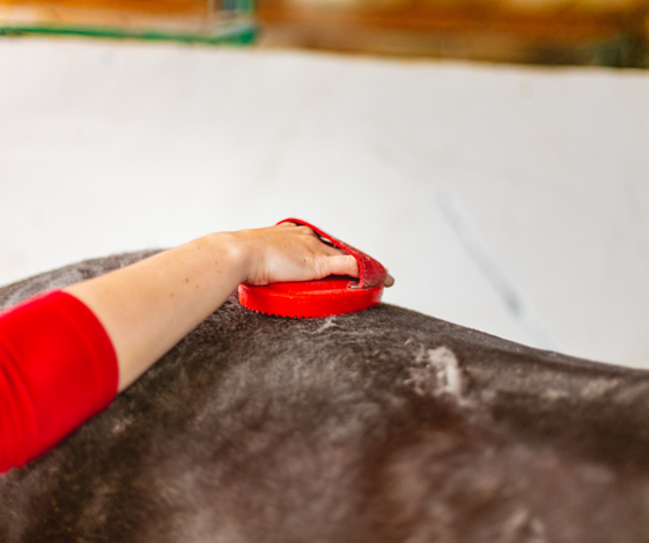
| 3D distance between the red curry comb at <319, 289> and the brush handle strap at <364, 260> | 6.1cm |
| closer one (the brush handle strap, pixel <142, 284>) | Pixel <142, 284> |
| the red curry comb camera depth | 51.5cm |
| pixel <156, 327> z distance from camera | 38.4cm |
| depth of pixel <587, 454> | 33.3cm |
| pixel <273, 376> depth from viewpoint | 41.8cm |
